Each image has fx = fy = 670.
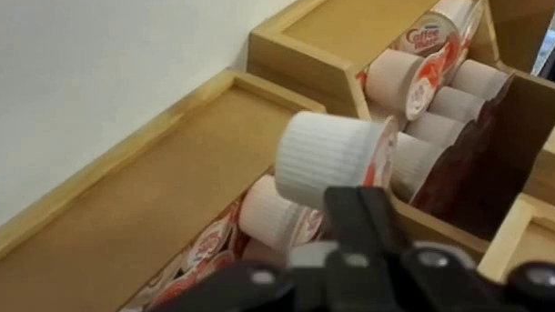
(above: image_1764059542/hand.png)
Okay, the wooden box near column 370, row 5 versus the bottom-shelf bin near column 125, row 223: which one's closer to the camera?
bottom-shelf bin
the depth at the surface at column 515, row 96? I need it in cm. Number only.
40.9
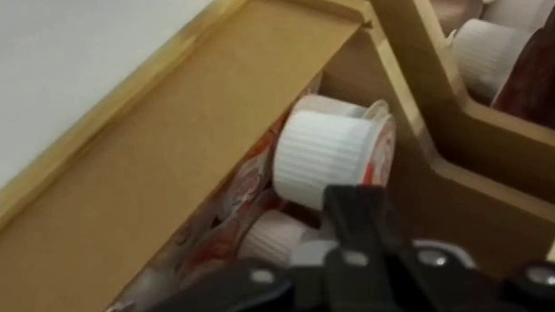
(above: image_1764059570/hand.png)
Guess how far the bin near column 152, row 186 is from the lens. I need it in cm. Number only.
18.0
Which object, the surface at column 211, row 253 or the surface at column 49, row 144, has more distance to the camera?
surface at column 211, row 253
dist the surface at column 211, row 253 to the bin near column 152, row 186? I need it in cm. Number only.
4.8
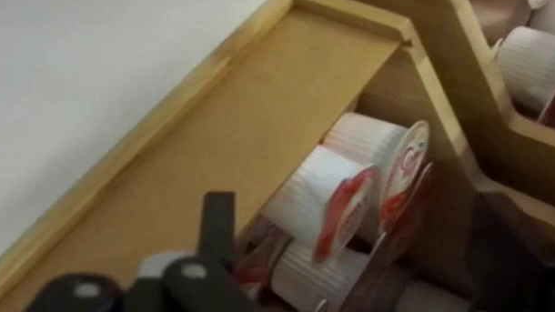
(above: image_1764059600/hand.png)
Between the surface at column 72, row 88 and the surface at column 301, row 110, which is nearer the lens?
surface at column 72, row 88
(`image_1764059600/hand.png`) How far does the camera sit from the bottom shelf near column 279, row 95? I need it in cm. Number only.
20.4
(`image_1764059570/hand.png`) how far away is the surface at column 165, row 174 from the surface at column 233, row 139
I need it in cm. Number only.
2.2
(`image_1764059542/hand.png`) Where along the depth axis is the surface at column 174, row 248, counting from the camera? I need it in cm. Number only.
21.2
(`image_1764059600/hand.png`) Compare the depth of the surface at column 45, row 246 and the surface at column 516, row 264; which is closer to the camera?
surface at column 516, row 264
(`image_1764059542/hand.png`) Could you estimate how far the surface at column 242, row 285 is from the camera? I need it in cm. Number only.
11.6
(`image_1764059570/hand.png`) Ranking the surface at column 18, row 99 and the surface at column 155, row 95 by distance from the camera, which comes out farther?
surface at column 155, row 95
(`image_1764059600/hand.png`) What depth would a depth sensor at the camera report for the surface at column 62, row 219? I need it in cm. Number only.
17.7
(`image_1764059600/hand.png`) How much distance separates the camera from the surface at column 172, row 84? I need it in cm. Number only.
20.4
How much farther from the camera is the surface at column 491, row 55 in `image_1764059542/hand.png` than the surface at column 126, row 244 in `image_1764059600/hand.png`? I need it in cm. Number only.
23.2
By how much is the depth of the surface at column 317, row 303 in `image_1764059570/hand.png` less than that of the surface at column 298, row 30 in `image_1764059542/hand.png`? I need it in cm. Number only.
18.2
